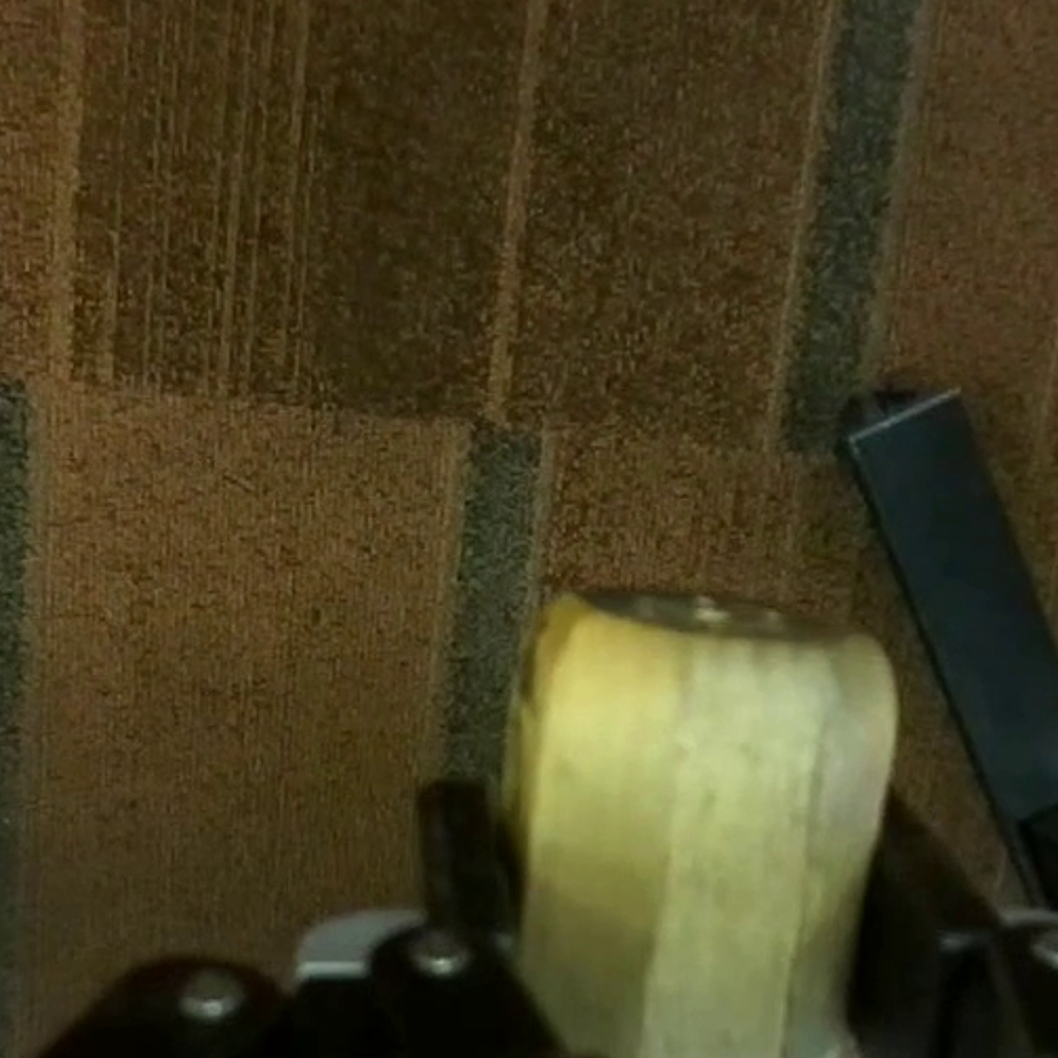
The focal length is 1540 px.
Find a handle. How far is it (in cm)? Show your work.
Pixel: (707, 772)
Opposite edges: (519, 872), (855, 931)
Span in pixels = √((855 − 519)² + (931 − 872)²) = 341 px
Physical span ≈ 3.2 cm
Distance from the camera = focal length × physical span ÷ span in pixels = 1540 × 3.2 ÷ 341 = 14.5 cm
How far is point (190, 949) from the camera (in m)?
1.091
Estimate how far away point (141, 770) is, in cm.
106.0
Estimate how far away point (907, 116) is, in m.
0.956
